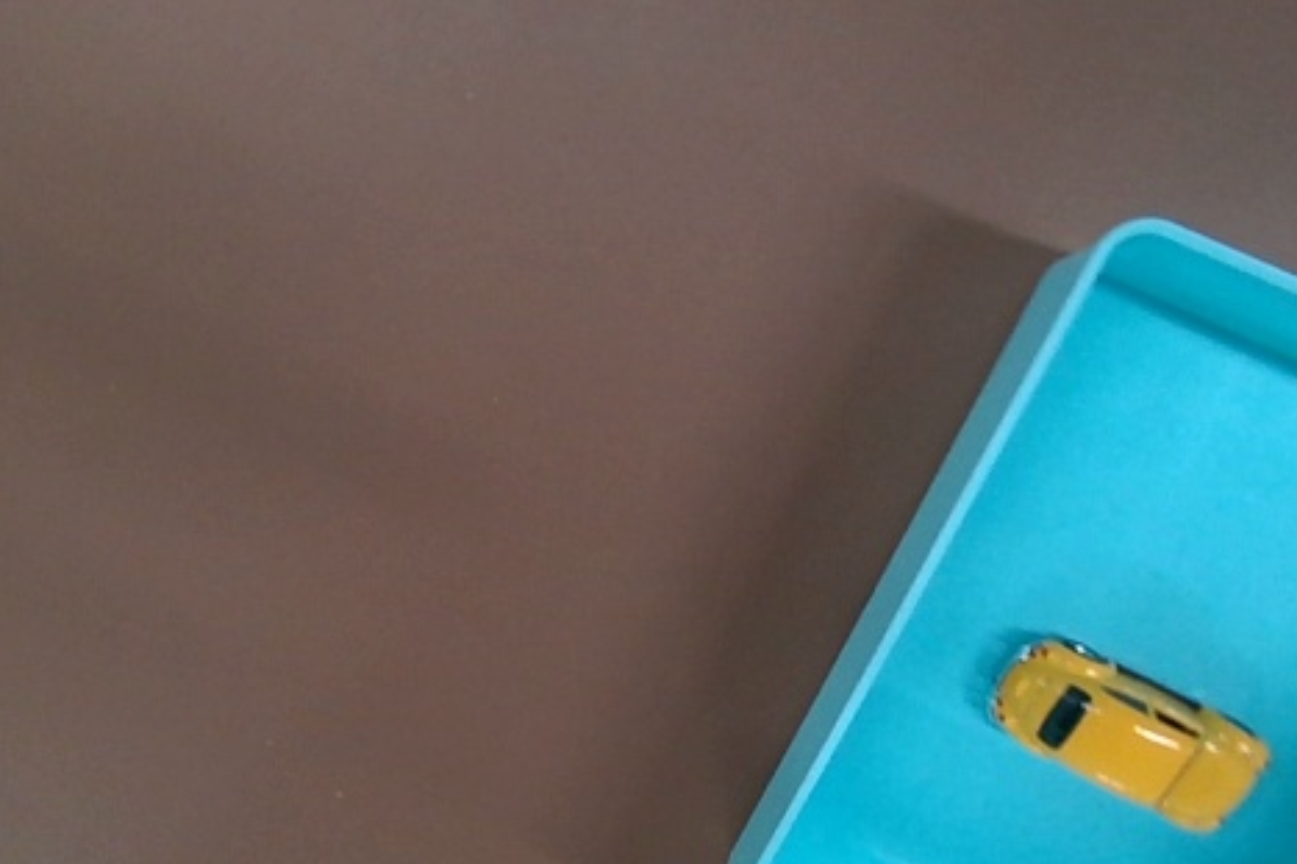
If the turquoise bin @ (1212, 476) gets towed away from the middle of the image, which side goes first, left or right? Right.
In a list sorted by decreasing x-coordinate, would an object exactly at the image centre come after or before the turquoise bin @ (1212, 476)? After.
